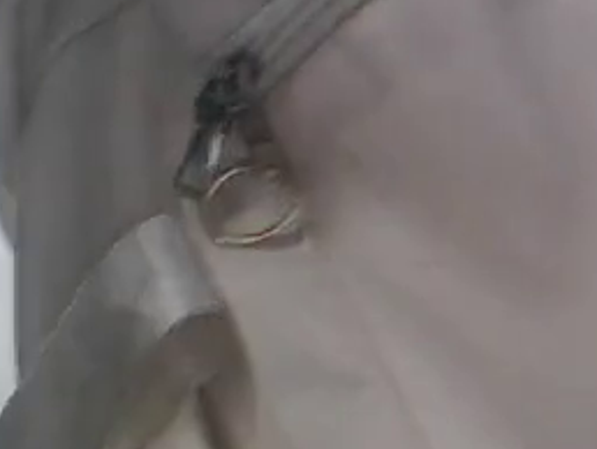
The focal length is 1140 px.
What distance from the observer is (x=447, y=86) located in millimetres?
310

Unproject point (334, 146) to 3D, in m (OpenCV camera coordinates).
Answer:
(0.010, -0.022, 0.328)

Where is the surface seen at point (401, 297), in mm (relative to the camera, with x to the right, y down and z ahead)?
(29, 21, 322)

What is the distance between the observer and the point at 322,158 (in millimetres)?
332

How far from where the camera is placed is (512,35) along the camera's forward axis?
30.8cm

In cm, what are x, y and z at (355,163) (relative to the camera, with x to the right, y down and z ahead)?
(1.6, -1.8, 32.8)

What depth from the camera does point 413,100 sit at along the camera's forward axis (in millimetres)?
313

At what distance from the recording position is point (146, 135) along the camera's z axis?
0.350 m

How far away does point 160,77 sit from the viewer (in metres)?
0.347

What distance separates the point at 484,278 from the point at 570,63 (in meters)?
0.063

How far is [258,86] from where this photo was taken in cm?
32.5

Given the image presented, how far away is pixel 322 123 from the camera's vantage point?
0.326 metres

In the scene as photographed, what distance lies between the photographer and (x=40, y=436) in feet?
1.137
